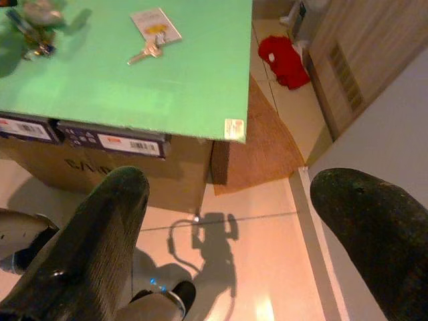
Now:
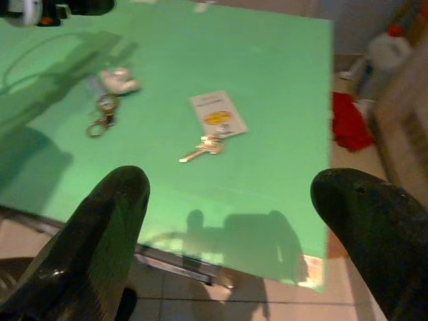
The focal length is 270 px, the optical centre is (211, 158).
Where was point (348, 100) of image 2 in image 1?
[286, 43]
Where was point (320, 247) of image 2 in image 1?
[242, 113]
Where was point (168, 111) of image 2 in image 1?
[112, 26]
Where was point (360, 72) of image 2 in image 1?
[295, 15]
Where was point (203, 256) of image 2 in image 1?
[153, 127]
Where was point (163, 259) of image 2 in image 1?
[120, 134]
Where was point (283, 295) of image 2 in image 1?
[239, 214]
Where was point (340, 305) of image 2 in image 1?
[286, 214]
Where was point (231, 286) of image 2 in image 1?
[194, 212]
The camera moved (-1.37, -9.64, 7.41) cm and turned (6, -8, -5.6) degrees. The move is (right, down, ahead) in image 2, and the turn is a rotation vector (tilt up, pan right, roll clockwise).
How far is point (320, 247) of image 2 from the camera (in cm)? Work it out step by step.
Same point in image 1: (242, 113)
Lens distortion: small
With the camera's turn undone = (242, 113) rotated by (-6, 8, 5.6) degrees = (283, 146)
Shift in y = 146 - 247 = -101 px
Pixels from centre = 146 - 158 = -12 px
Depth = (focal length · move down - pixels from centre · move ahead) / shift = (270 · (-9.64) - (-12) · 7.41) / (-101) = (-2602.8 - (-88.92)) / (-101) = -2513.88 / (-101) = 24.9 cm
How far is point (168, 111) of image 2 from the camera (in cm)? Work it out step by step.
Same point in image 1: (112, 26)
Lens distortion: small
With the camera's turn undone = (112, 26) rotated by (-6, 8, 5.6) degrees = (167, 57)
Shift in y = 57 - 111 = -54 px
Pixels from centre = 57 - 158 = -101 px
Depth = (focal length · move down - pixels from centre · move ahead) / shift = (270 · (-9.64) - (-101) · 7.41) / (-54) = (-2602.8 - (-748.41)) / (-54) = -1854.39 / (-54) = 34.3 cm
